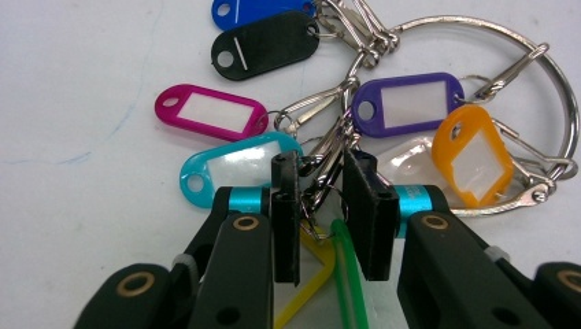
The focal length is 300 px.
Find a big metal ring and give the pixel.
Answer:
(548, 103)

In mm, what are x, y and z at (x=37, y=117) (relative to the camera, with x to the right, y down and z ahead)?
(-111, -21, 130)

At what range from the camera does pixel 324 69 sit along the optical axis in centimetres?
12.9

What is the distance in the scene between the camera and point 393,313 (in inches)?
3.87

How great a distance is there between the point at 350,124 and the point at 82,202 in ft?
0.357

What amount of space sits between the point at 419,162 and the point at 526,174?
4.5cm

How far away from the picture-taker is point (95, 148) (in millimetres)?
124

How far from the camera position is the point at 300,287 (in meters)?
0.095

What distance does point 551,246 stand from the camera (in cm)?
10.4

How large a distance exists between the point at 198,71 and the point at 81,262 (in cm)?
8.9

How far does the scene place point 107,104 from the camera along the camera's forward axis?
0.426 ft

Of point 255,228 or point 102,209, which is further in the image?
point 102,209

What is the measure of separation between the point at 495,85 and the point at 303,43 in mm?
80

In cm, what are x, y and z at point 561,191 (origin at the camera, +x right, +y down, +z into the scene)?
(10.0, 1.0, 10.9)

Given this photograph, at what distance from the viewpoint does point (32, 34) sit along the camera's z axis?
143 mm

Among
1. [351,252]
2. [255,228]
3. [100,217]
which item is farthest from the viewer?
[100,217]

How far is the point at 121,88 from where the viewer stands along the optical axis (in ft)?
0.433

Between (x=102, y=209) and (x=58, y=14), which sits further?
(x=58, y=14)
